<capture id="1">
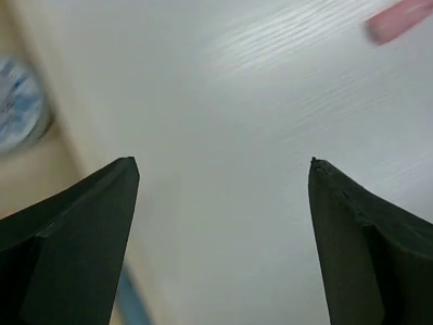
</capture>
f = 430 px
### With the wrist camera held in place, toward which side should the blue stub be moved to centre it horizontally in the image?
right

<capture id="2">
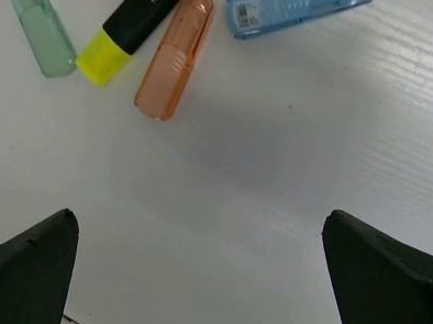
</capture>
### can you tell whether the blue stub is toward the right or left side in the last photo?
right

